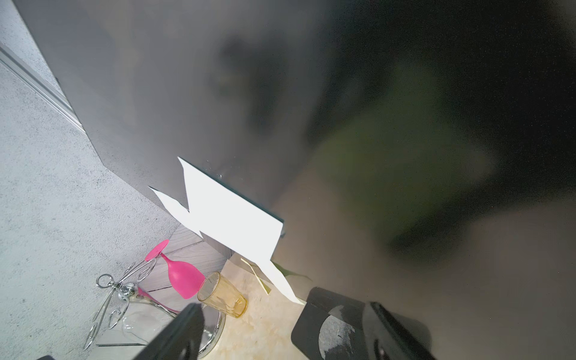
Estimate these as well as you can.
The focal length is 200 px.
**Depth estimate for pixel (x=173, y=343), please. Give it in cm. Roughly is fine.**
Around 7 centimeters.

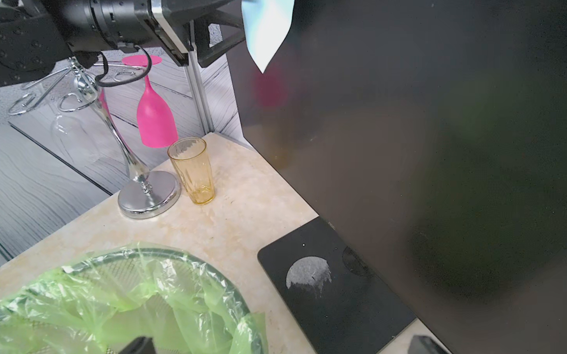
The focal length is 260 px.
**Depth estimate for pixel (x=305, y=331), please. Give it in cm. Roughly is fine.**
Around 40 centimeters.

